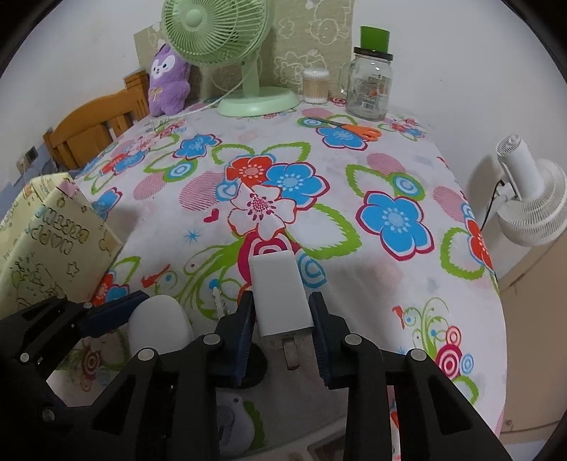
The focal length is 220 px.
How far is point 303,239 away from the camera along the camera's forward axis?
17.6cm

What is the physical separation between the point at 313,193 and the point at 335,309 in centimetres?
11.6

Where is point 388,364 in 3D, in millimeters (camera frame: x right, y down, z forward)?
(40, 45, 65)

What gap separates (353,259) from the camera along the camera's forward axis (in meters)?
0.163

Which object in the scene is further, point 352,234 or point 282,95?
point 282,95

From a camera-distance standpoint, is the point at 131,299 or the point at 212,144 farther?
the point at 212,144

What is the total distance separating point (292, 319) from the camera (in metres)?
0.095

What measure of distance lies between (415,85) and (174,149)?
0.537m

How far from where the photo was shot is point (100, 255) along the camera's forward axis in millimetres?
150

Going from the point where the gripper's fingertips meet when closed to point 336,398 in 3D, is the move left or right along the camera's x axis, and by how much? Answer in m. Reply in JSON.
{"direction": "right", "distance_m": 0.032}

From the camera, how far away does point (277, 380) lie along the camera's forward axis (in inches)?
4.47

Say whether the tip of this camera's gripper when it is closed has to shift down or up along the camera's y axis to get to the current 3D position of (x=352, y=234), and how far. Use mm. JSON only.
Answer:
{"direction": "up", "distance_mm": 44}

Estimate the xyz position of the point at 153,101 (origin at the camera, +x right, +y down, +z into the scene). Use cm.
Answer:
(-32.0, -35.2, 39.2)

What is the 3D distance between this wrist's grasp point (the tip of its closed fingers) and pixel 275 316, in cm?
3.3

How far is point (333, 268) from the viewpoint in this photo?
6.25 inches

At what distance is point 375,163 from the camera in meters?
0.244

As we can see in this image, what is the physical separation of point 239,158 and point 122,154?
27.6 centimetres

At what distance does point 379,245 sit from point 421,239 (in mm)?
47

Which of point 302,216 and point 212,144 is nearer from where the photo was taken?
point 302,216

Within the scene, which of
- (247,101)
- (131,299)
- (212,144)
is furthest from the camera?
(247,101)

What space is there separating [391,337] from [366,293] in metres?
0.037

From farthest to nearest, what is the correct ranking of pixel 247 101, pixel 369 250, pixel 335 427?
pixel 247 101, pixel 369 250, pixel 335 427

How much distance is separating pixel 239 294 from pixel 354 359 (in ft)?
0.324

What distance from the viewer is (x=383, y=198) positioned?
205 millimetres

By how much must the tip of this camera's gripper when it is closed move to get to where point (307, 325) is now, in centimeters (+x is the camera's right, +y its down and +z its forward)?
(1.0, 0.1, -3.6)

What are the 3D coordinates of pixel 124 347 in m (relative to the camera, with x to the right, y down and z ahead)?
(-0.122, 0.080, 0.122)

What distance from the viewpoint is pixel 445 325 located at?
12.3cm
